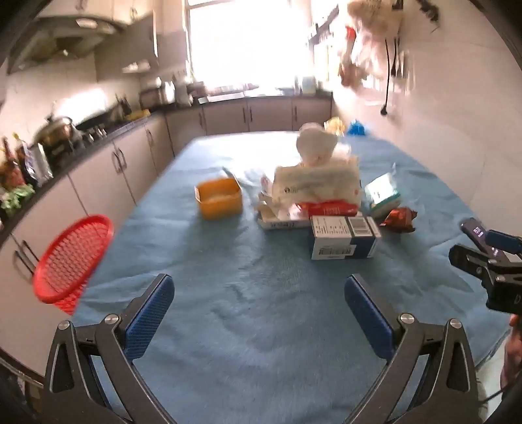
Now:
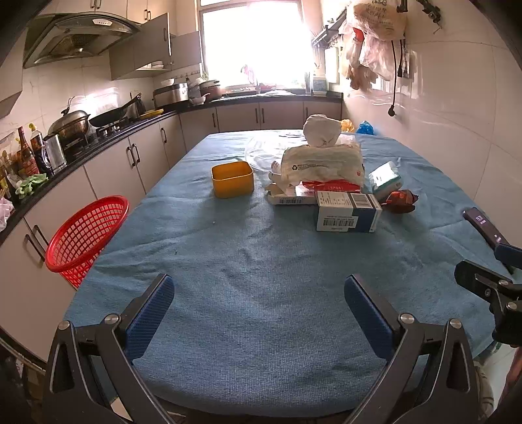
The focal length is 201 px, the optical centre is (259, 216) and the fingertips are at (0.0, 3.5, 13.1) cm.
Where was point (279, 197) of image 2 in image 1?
[271, 221]
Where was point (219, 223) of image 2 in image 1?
[206, 252]
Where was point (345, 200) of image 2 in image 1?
[343, 227]
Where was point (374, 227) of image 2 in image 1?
[372, 253]
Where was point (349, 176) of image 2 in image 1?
[346, 196]
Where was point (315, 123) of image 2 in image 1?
[309, 137]
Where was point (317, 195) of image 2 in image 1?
[312, 220]
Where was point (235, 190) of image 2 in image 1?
[223, 212]
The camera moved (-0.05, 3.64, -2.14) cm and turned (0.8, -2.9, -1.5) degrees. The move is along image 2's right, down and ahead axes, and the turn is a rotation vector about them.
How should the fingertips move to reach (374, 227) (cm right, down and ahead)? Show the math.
In image 1: (372, 253)
Lens distortion: too large to triangulate
Depth ≈ 21.5 cm
Right of the camera ≈ 14.0 cm
Down from the camera ≈ 1.3 cm
Offset = (right, down, depth) − fingertips = (14.0, 1.3, 21.5) − (0.0, 3.5, 13.1) = (14.0, -2.2, 8.4) cm
Is that point where the fingertips would close? no
